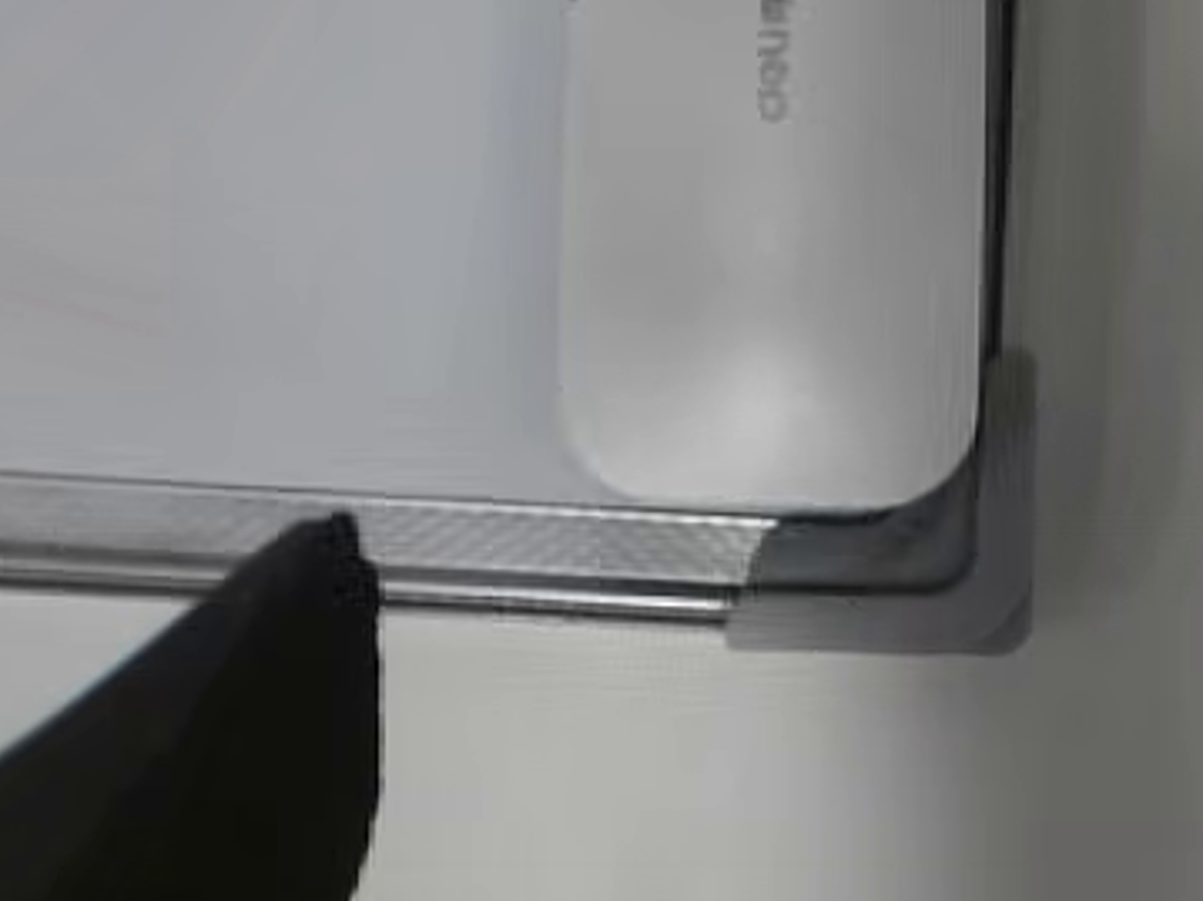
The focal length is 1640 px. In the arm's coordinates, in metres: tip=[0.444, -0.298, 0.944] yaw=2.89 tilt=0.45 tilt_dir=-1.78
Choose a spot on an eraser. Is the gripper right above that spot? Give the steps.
Eraser: at (775, 51)
Going straight down, the gripper lands at: (806, 473)
Error right in the image ≈ -0.004 m
Error up in the image ≈ 0.061 m
Image right, in the arm's axes = (cos(yaw), sin(yaw)) = (cos(2.89), sin(2.89)) = (-0.969, 0.249)
Image up, in the arm's axes = (-sin(yaw), cos(yaw)) = (-0.249, -0.969)
Move = error right × image right + error up × image up = -0.004 × (-0.969, 0.249) + 0.061 × (-0.249, -0.969) = (-0.011, -0.060) m
Target = tip + move = (0.444, -0.298) + (-0.011, -0.060) = (0.433, -0.358) m
Distance to move = √((-0.011)² + (-0.060)²) = 0.061 m
Lined up (within 0.02 m)? 0.061 ≥ 0.02, so no
